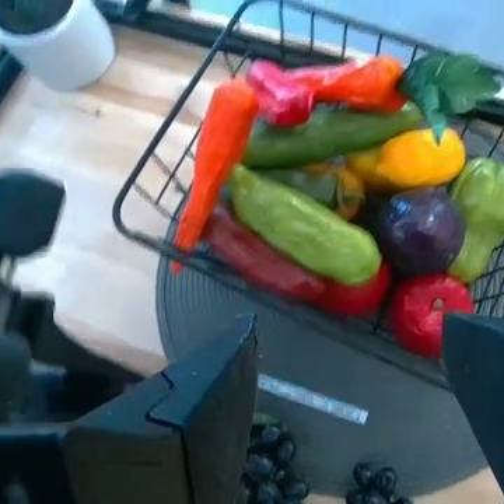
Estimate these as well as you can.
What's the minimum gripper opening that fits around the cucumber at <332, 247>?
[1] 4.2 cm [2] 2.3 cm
1
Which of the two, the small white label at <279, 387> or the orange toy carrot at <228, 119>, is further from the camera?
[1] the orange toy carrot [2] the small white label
2
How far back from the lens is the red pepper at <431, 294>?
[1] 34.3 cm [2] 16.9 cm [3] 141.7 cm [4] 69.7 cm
1
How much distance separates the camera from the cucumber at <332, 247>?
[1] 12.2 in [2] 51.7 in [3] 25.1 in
1
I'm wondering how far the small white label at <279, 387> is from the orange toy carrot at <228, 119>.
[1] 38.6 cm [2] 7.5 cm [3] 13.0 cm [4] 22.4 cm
4
